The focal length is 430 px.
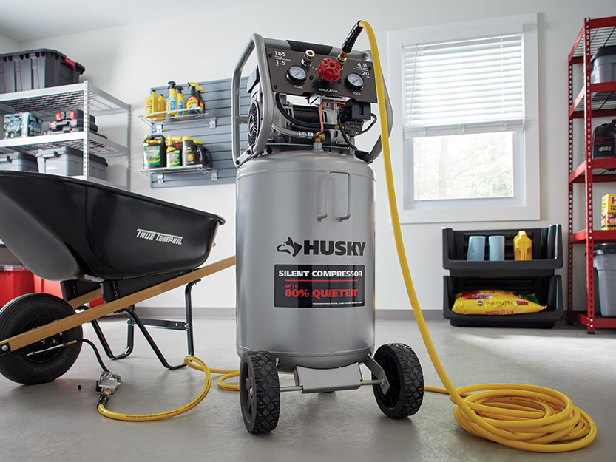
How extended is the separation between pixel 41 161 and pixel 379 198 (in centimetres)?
295

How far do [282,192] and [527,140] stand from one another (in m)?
2.87

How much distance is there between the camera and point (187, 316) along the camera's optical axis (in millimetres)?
1797

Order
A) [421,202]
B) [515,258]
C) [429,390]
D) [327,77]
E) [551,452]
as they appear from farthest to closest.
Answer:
[421,202] → [515,258] → [429,390] → [327,77] → [551,452]

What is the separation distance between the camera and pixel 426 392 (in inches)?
57.3

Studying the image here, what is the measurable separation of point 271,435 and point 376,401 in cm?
36

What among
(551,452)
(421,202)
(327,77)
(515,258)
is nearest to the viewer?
(551,452)

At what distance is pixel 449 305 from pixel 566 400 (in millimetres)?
1960

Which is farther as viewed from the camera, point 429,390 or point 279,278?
point 429,390

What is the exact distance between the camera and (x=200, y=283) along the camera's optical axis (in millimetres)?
3871

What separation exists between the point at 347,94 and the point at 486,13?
2903 mm

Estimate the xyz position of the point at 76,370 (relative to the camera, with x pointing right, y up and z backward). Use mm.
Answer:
(-965, -583, -1775)

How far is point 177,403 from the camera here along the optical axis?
1.32 m

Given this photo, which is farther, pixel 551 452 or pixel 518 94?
pixel 518 94

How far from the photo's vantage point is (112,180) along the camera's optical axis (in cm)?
417

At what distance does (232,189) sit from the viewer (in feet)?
12.7

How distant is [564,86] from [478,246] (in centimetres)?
149

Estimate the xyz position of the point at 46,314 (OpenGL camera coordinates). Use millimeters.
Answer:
(-937, -299, -1522)

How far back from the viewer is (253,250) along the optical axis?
4.15 ft

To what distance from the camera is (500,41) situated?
348 cm

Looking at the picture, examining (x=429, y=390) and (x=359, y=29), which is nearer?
(x=359, y=29)

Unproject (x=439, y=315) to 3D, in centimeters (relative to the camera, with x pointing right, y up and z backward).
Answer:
(105, -67, -342)

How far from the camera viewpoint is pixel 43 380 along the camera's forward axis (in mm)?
1539
